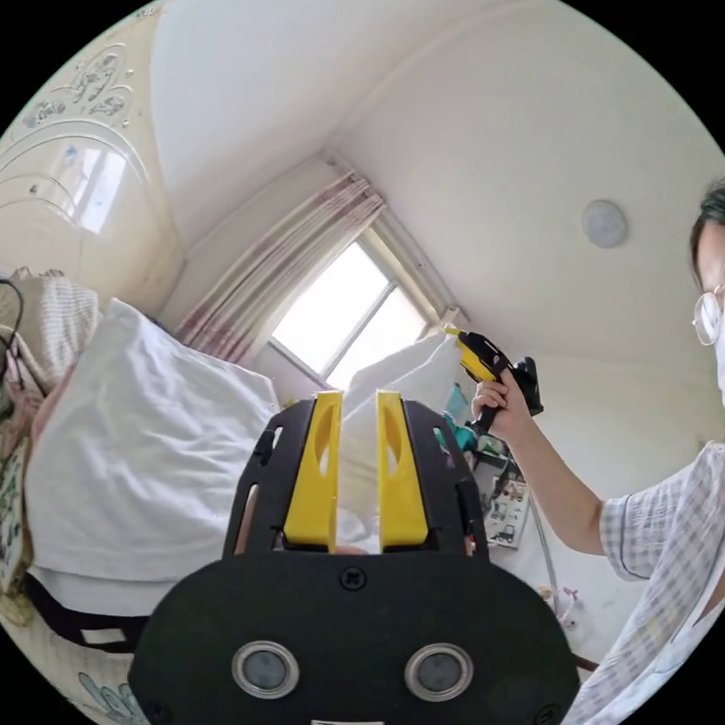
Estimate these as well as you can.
- Which has more distance from the camera: point 315,251 or point 244,290?
- point 315,251
- Depth estimate for point 369,263, please. [m]
- about 3.31 m
- Between point 287,295 and point 422,306, how much farther out is the latter, in m?
- about 1.38 m
